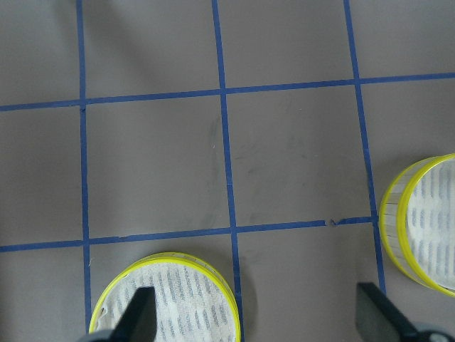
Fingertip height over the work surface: 39.1cm
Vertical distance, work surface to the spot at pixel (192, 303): 3.0cm
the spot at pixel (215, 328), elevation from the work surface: 3.2cm
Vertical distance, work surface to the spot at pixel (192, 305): 3.0cm
